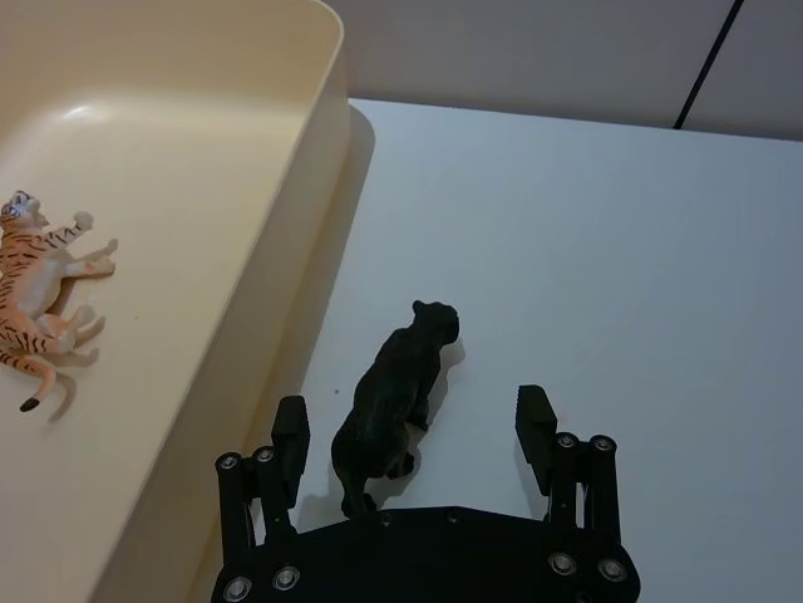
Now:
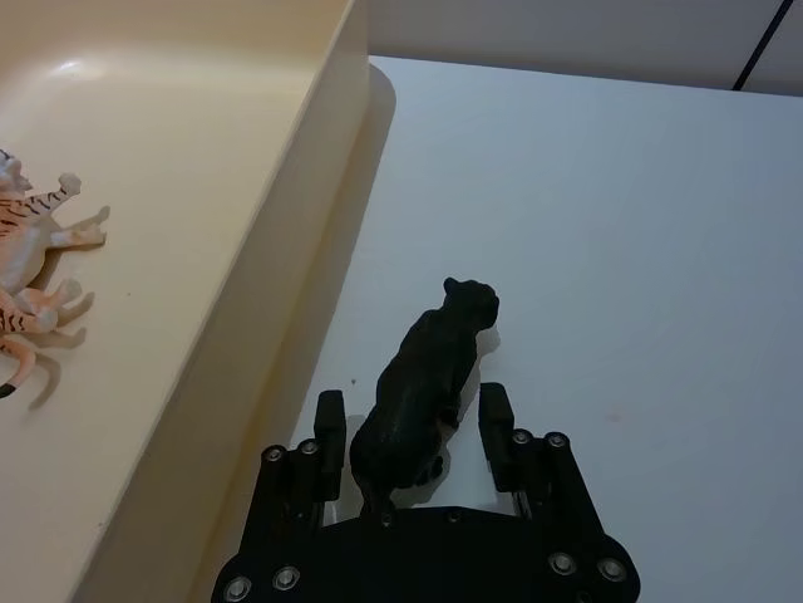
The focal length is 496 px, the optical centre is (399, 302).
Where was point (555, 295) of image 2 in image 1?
[515, 312]
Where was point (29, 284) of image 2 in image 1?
[47, 310]
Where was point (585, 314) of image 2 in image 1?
[541, 328]
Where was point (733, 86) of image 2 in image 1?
[675, 123]
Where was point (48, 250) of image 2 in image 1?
[63, 279]
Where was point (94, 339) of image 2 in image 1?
[106, 359]
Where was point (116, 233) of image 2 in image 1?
[123, 263]
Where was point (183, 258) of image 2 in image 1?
[185, 284]
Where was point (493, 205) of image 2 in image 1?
[462, 232]
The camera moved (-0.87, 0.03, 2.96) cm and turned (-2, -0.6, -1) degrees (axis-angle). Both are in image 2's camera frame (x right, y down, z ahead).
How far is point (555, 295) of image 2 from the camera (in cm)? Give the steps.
Match in image 1: (515, 312)
Lens distortion: small
Without the rotation = (515, 312) rotated by (2, 0.6, 1) degrees = (520, 297)
Disparity in x = 520 - 555 = -35 px
Pixels from centre = 520 - 399 = 121 px
Depth = (focal length * move right - pixels from centre * move ahead) / disparity = (496 * (-0.87) - 121 * 2.96) / (-35) = (-431.52 - 358.16) / (-35) = -789.68 / (-35) = 22.6 cm
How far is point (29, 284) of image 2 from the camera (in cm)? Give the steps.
Match in image 1: (47, 310)
Lens distortion: small
Without the rotation = (47, 310) rotated by (2, 0.6, 1) degrees = (55, 287)
Disparity in x = 55 - 29 = 26 px
Pixels from centre = 55 - 399 = -344 px
Depth = (focal length * move right - pixels from centre * move ahead) / disparity = (496 * (-0.87) - (-344) * 2.96) / 26 = (-431.52 - (-1018.24)) / 26 = 586.72 / 26 = 22.6 cm
